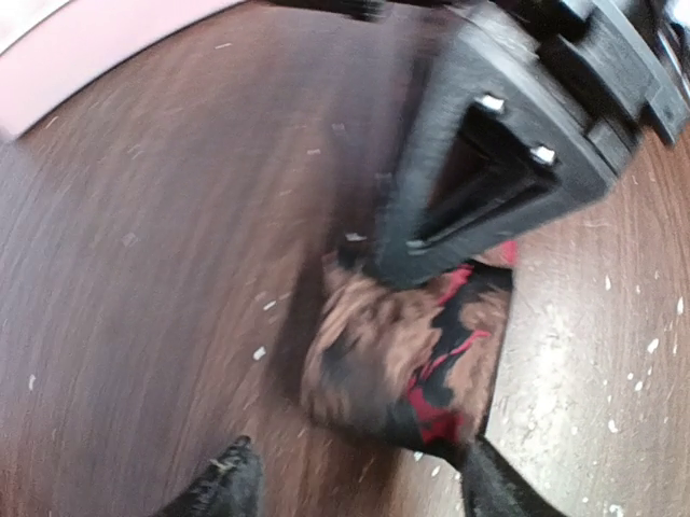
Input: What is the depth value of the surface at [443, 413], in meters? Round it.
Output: 0.09
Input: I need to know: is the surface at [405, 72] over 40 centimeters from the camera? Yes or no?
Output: no
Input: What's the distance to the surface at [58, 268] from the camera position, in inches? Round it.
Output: 7
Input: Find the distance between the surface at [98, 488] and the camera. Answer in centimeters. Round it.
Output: 13
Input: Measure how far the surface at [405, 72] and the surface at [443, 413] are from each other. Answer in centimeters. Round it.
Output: 20
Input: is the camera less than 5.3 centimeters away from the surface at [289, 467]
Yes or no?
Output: no
